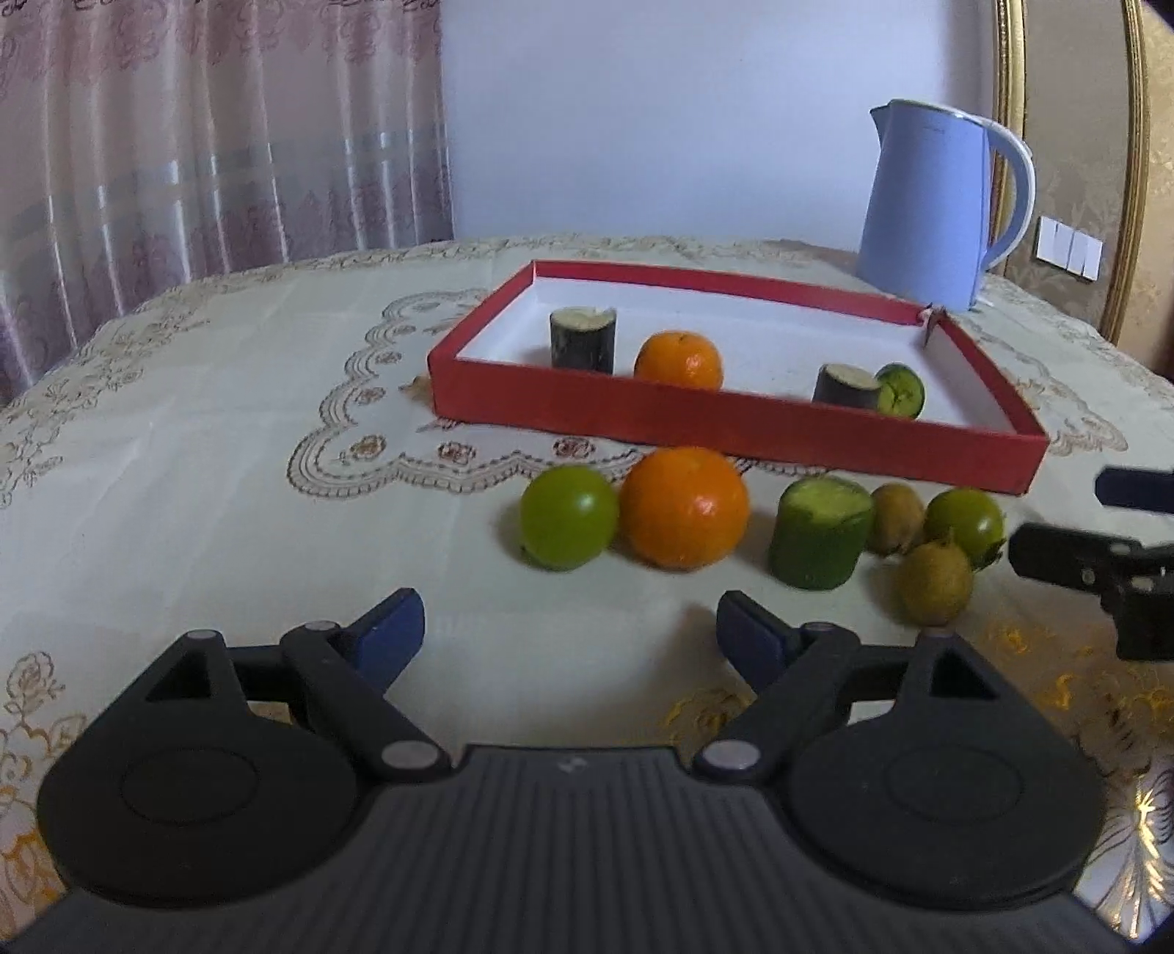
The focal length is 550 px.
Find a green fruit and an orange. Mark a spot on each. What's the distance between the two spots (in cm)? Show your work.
Green fruit: at (569, 505), depth ≈ 16.7 cm
Orange: at (682, 501), depth ≈ 16.9 cm
Gap across the image ≈ 3.5 cm
Depth gap = 16.9 - 16.7 = 0.2 cm
Distance = √(gap across the image² + depth gap²) = √(3.5² + 0.2²) = 3.5 cm
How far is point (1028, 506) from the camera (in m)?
0.208
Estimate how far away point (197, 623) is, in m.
0.152
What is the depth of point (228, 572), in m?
0.174
